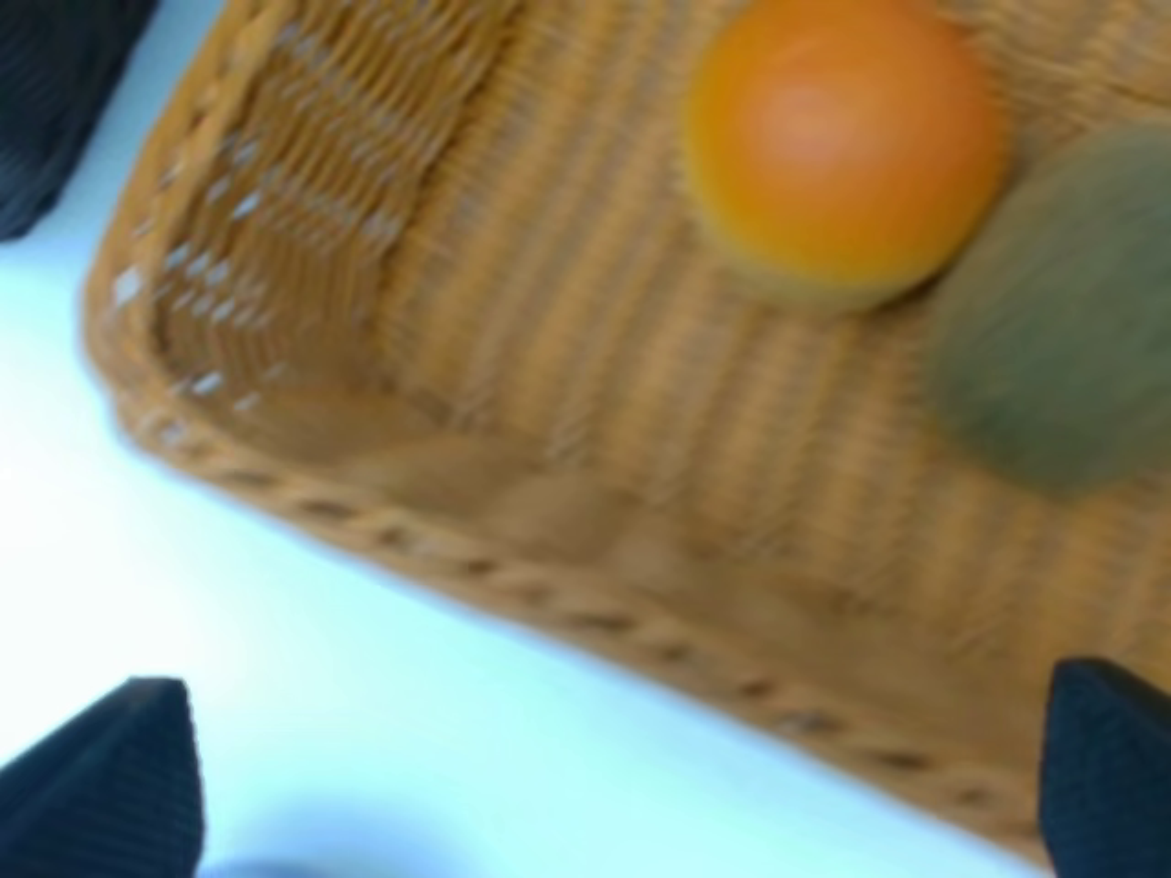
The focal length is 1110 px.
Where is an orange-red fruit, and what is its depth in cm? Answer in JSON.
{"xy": [842, 136], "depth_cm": 20.8}
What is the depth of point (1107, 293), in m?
0.19
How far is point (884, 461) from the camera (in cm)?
23.8
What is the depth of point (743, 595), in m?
0.21
